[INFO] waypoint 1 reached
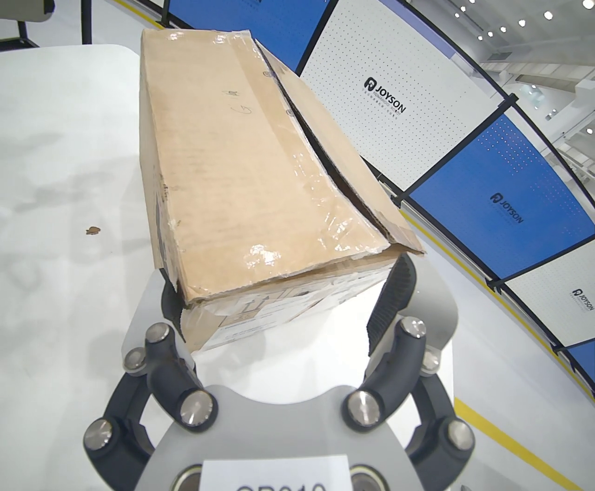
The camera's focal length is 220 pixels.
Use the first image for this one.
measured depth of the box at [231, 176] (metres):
0.136
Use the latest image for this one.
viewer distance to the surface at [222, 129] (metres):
0.153
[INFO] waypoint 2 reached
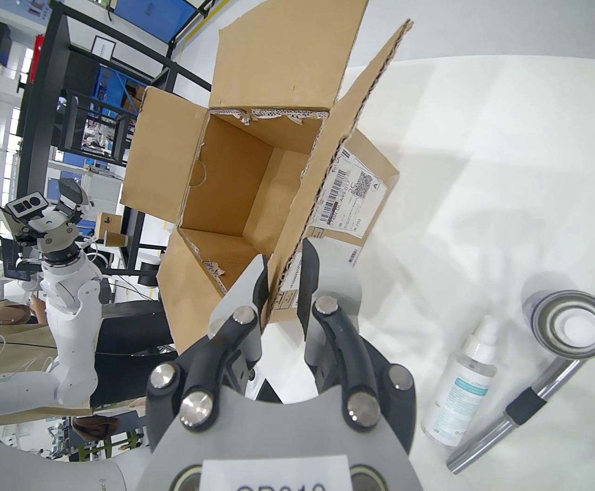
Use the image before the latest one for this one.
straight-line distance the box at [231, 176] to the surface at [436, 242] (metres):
2.614
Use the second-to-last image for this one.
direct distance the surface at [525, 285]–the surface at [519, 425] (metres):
1.572
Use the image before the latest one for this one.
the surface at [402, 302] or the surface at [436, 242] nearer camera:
surface at [402, 302]
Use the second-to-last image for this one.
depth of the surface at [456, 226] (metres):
2.280
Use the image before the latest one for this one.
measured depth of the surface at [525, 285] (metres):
2.336
